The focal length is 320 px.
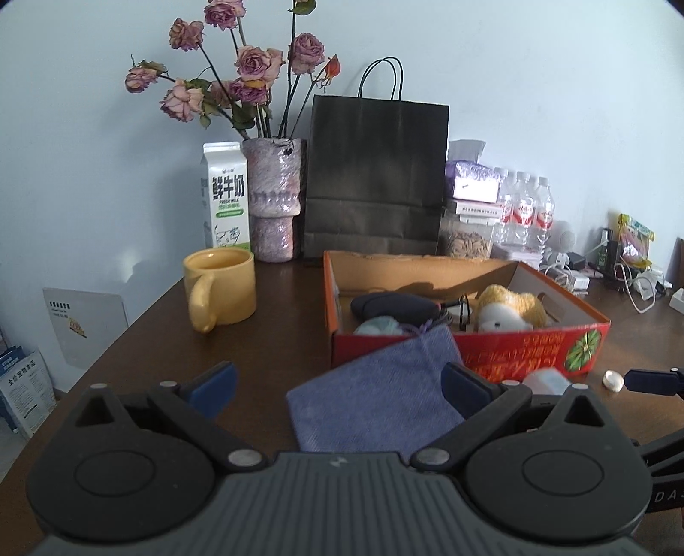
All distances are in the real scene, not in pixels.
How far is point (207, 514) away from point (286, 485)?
0.016 m

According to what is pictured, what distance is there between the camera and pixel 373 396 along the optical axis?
229 millimetres

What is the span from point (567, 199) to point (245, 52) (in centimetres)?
79.4

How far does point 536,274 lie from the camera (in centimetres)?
43.4

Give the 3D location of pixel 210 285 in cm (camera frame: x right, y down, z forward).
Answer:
(-14.9, 0.8, 34.1)

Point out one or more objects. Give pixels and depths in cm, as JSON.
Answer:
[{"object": "dark wooden table", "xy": [278, 325], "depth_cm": 39.6}, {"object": "yellow mug", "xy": [222, 289], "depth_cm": 36.4}]

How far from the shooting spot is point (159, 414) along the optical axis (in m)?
0.074

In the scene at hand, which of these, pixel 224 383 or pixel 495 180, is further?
pixel 495 180

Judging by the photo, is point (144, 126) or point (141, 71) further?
point (144, 126)

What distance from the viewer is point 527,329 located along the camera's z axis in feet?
1.039

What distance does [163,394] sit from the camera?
80 millimetres

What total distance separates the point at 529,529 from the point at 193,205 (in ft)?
2.561

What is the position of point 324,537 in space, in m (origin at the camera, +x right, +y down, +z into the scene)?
(-0.003, 0.040, 0.037)

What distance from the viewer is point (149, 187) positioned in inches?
26.07

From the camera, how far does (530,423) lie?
7.8 centimetres

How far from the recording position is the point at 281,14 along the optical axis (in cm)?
51.6

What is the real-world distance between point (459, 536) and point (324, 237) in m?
0.577

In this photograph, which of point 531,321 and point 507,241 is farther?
point 507,241
